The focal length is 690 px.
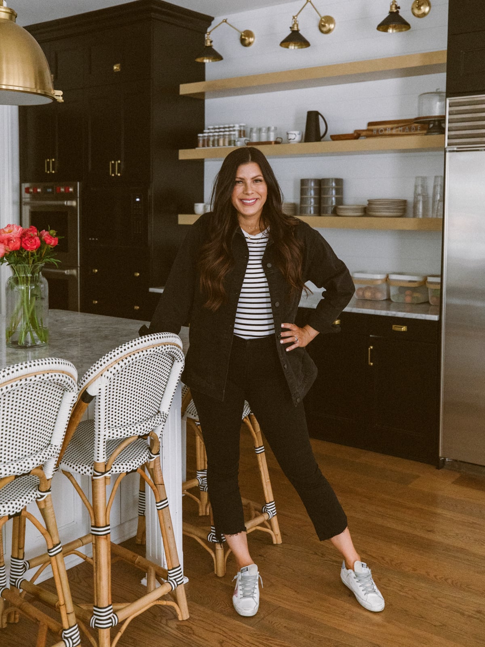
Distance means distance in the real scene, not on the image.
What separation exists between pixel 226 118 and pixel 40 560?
3.59 meters

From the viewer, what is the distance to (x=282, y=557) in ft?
8.93

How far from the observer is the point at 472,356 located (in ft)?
11.6

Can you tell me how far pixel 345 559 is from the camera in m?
2.40

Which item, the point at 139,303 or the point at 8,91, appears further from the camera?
the point at 139,303

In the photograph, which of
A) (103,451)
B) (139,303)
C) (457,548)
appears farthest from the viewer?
(139,303)

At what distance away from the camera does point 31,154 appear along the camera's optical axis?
5566 mm

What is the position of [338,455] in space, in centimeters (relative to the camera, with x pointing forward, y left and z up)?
(394, -55, -75)

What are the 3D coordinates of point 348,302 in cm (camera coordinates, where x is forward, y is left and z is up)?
(236, -36, 7)

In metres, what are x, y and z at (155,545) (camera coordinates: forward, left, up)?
(2.39, 0.30, -0.77)

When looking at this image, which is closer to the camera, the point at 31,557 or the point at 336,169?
the point at 31,557

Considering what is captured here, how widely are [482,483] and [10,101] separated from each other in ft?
9.34

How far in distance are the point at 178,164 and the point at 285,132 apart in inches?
31.5

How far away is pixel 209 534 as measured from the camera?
263cm

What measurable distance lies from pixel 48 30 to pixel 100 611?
15.0 ft

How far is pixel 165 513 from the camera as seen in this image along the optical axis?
7.30 ft

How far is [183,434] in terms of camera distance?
9.91ft

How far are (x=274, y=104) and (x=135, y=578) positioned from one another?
3.37 meters

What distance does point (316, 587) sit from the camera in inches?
98.0

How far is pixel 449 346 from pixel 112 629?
2204 millimetres

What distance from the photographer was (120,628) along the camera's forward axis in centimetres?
216

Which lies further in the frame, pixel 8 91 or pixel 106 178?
pixel 106 178

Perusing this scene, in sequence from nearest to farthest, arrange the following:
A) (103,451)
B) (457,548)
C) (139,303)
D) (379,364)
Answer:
1. (103,451)
2. (457,548)
3. (379,364)
4. (139,303)
